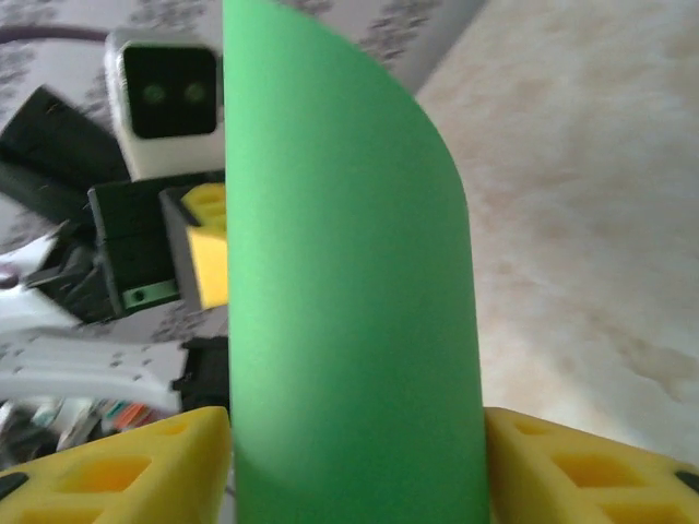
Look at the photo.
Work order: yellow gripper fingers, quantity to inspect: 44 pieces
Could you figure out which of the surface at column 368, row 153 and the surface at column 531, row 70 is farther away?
the surface at column 531, row 70
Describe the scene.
A smooth green object with a curved top edge stands out in the center, between two yellow gripper fingers. Behind it on the left are blurry black, white and yellow mechanical parts against a floral-patterned background. A mottled, pale beige surface fills the right side.
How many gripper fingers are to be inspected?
The work order lists 44 pieces to inspect.
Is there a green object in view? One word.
Yes
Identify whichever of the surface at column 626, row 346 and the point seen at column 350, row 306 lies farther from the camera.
the surface at column 626, row 346
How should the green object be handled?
Grip it evenly from both sides and avoid squeezing harder than needed, as its smooth surface may slip or dent.
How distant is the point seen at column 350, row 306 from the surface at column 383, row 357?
0.011 m
